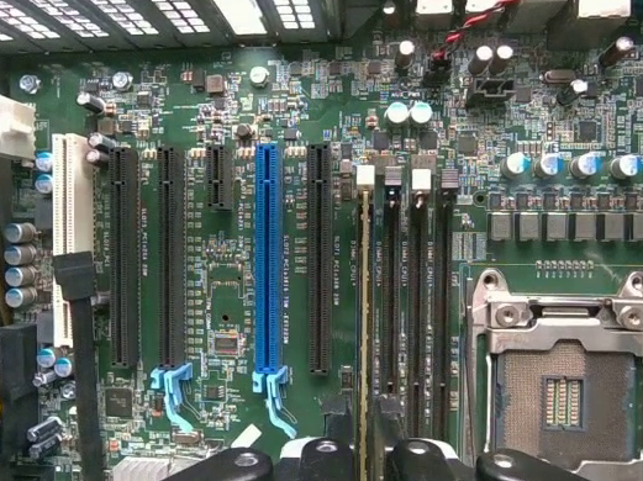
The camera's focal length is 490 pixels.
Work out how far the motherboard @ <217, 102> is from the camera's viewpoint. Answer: 7.9 inches
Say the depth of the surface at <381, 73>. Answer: 7.6 inches
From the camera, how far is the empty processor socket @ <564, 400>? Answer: 7.3 inches
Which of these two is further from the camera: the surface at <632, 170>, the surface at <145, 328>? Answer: the surface at <145, 328>
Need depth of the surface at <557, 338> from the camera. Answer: 7.1 inches
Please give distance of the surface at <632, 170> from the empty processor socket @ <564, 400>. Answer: 3.6 inches
